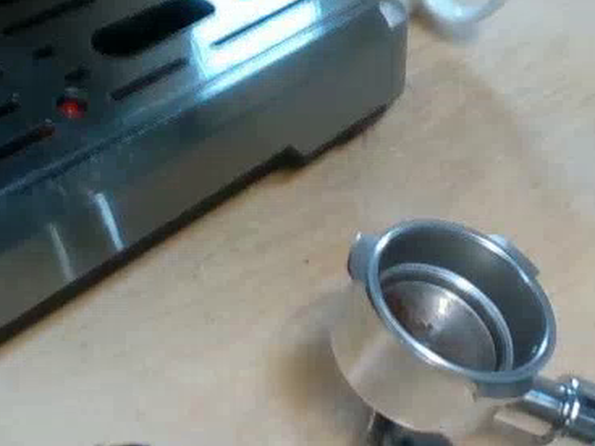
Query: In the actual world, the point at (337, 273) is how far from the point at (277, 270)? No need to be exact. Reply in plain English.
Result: Straight line: 0.02 meters.
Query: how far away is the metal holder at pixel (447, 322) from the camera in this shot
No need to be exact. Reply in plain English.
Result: It's 0.30 meters away.
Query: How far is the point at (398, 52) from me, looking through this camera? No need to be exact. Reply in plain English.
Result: Approximately 0.41 meters.
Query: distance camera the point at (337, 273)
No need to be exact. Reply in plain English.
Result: 0.37 meters or so.
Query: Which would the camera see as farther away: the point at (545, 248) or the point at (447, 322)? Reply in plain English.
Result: Farther: the point at (545, 248)
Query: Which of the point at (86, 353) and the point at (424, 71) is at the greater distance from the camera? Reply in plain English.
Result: The point at (424, 71) sits farther back.
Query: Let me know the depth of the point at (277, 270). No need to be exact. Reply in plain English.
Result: I'd estimate 0.37 meters.
